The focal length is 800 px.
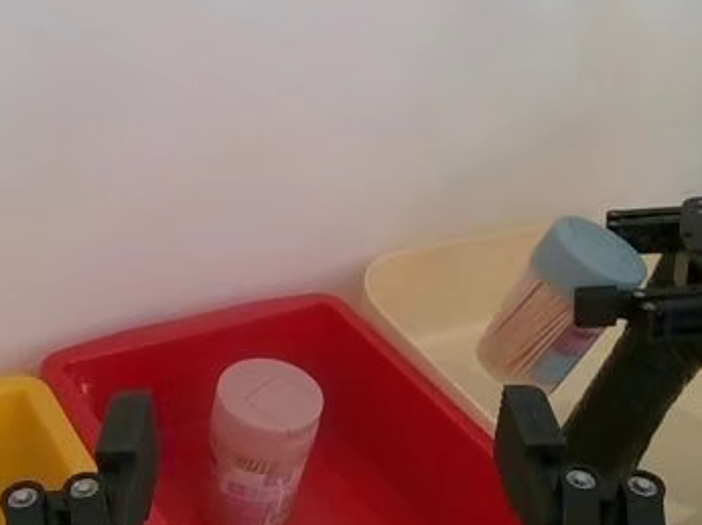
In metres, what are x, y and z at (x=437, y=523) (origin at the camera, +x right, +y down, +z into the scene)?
(0.048, 0.145, 0.433)

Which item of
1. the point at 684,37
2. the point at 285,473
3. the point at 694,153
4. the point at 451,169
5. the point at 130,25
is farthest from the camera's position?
the point at 694,153

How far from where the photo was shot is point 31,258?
343 mm

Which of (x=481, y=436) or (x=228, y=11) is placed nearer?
(x=228, y=11)

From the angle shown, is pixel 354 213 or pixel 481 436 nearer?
pixel 481 436

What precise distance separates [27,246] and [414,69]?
23.5 centimetres

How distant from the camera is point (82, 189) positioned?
0.341 meters

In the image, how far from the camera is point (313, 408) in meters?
0.374

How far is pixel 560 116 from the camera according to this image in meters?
0.598

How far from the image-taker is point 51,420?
345 mm

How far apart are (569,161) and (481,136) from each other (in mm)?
128

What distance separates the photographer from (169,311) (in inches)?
16.60

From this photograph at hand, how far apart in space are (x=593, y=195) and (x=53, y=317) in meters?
0.485

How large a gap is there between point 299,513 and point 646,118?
45.9 centimetres

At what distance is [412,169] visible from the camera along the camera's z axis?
0.507 m

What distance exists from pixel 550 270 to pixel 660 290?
0.153ft

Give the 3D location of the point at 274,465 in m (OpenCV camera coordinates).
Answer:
(-0.036, 0.096, 0.368)

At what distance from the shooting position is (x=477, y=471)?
1.332ft

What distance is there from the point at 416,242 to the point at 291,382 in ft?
0.641

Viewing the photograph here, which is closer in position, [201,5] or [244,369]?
[201,5]

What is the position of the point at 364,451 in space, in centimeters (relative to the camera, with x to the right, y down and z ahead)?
(0.8, 11.4, 47.4)

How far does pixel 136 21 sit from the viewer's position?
0.321 m

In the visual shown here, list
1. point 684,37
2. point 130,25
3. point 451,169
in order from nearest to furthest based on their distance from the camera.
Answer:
point 130,25 → point 451,169 → point 684,37
